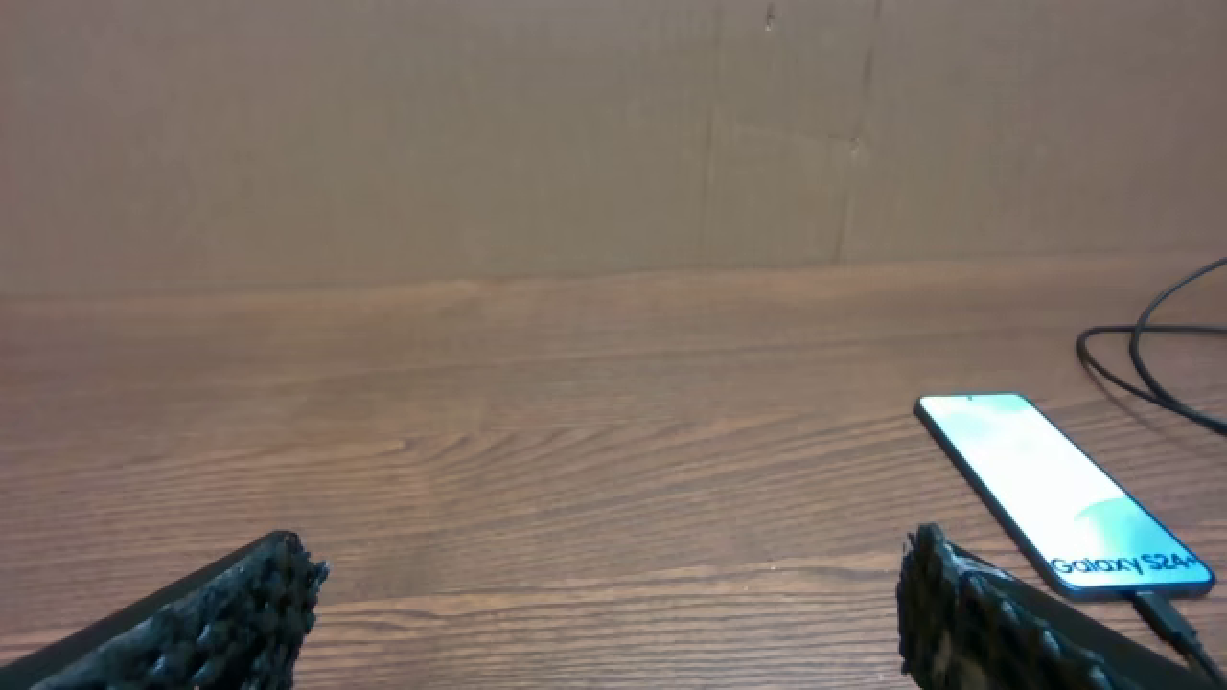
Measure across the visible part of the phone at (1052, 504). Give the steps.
True size ≈ 15.3 cm
Edges: (936, 397), (1145, 590)
Size in the image = √((1145 − 936)² + (590 − 397)²) = 284 px
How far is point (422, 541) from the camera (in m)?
0.322
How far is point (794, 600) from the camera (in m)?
0.290
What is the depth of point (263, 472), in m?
0.370
